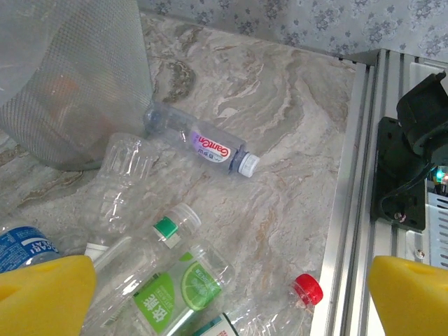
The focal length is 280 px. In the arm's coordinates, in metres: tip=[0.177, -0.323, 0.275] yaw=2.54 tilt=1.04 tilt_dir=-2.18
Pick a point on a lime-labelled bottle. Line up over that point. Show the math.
Lime-labelled bottle: pixel (175, 287)
Going straight down, the gripper lands at: (229, 324)
Offset right in the picture ~ -0.053 m
Offset up in the picture ~ 0.033 m
Picture right, in the arm's axes = (cos(yaw), sin(yaw)) = (cos(2.54), sin(2.54)) = (-0.824, 0.566)
Picture up, in the arm's axes = (-sin(yaw), cos(yaw)) = (-0.566, -0.824)
Move = offset right * picture right + offset up * picture up = -0.053 * (-0.824, 0.566) + 0.033 * (-0.566, -0.824) = (0.025, -0.057) m
New position = tip + move = (0.177, -0.323) + (0.025, -0.057) = (0.202, -0.380) m
Length of the move = sqrt(0.025**2 + (-0.057)**2) = 0.062 m
Lined up to begin with (within 0.02 m)? 0.062 >= 0.02, so no
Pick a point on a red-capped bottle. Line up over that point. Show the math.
Red-capped bottle: pixel (306, 290)
Going straight down, the gripper lands at: (229, 324)
Offset right in the picture ~ 0.083 m
Offset up in the picture ~ 0.033 m
Picture right, in the arm's axes = (cos(yaw), sin(yaw)) = (cos(2.54), sin(2.54)) = (-0.824, 0.566)
Picture up, in the arm's axes = (-sin(yaw), cos(yaw)) = (-0.566, -0.824)
Move = offset right * picture right + offset up * picture up = 0.083 * (-0.824, 0.566) + 0.033 * (-0.566, -0.824) = (-0.087, 0.020) m
New position = tip + move = (0.177, -0.323) + (-0.087, 0.020) = (0.090, -0.303) m
Length of the move = sqrt((-0.087)**2 + 0.020**2) = 0.089 m
Lined up to begin with (within 0.02 m)? 0.089 >= 0.02, so no
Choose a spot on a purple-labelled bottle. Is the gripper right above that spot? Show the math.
Purple-labelled bottle: pixel (203, 142)
Going straight down, the gripper lands at: (229, 324)
Offset right in the picture ~ -0.035 m
Offset up in the picture ~ 0.221 m
Picture right, in the arm's axes = (cos(yaw), sin(yaw)) = (cos(2.54), sin(2.54)) = (-0.824, 0.566)
Picture up, in the arm's axes = (-sin(yaw), cos(yaw)) = (-0.566, -0.824)
Move = offset right * picture right + offset up * picture up = -0.035 * (-0.824, 0.566) + 0.221 * (-0.566, -0.824) = (-0.096, -0.202) m
New position = tip + move = (0.177, -0.323) + (-0.096, -0.202) = (0.081, -0.525) m
Length of the move = sqrt((-0.096)**2 + (-0.202)**2) = 0.224 m
Lined up (within 0.02 m)? 0.224 >= 0.02, so no
